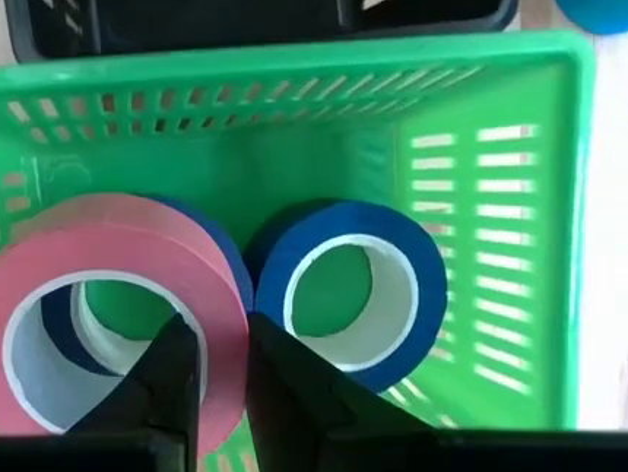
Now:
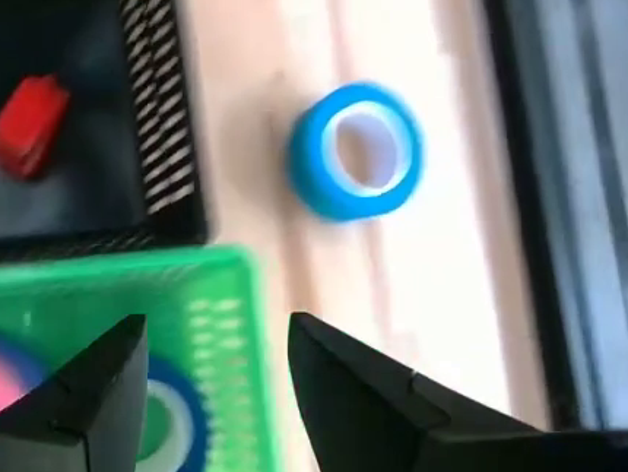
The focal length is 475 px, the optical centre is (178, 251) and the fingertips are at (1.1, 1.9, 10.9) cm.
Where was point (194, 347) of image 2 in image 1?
[415, 197]
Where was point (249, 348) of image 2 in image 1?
[546, 190]
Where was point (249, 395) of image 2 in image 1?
[529, 254]
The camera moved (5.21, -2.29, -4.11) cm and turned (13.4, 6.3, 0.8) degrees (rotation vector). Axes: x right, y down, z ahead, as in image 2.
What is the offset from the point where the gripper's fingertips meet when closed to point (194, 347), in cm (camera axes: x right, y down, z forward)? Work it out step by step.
Same point in image 1: (415, 197)
Lens distortion: small
With the camera's turn undone = (415, 197) rotated by (-13.4, -6.3, -0.8) degrees = (353, 306)
Parallax in x = 353 - 194 = 159 px
Pixels from centre = 353 - 178 = 175 px
Depth = (focal length * move right - pixels from centre * move ahead) / parallax = (475 * 5.21 - 175 * (-4.11)) / 159 = (2474.75 - (-719.25)) / 159 = 3194 / 159 = 20.1 cm
Right of the camera = (x - centre x) * depth / focal length = (194 - 178) * 20.1 / 475 = 0.7 cm
Down from the camera = (y - centre y) * depth / focal length = (347 - 251) * 20.1 / 475 = 4.1 cm
Offset = (right, down, depth) - fingertips = (0.7, 4.1, 20.1) - (1.1, 1.9, 10.9) = (-0.4, 2.2, 9.2) cm
Between the fingers? no
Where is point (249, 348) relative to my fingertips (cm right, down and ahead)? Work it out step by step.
Same point in image 1: (546, 190)
Lens distortion: small
With the camera's turn undone = (546, 190) rotated by (-13.4, -6.3, -0.8) degrees = (468, 298)
Parallax in x = 468 - 249 = 219 px
Pixels from centre = 468 - 178 = 290 px
Depth = (focal length * move right - pixels from centre * move ahead) / parallax = (475 * 5.21 - 290 * (-4.11)) / 219 = (2474.75 - (-1191.9)) / 219 = 3666.65 / 219 = 16.7 cm
Right of the camera = (x - centre x) * depth / focal length = (249 - 178) * 16.7 / 475 = 2.5 cm
Down from the camera = (y - centre y) * depth / focal length = (348 - 251) * 16.7 / 475 = 3.4 cm
Offset = (right, down, depth) - fingertips = (2.5, 3.4, 16.7) - (1.1, 1.9, 10.9) = (1.4, 1.5, 5.8) cm
Between the fingers? no
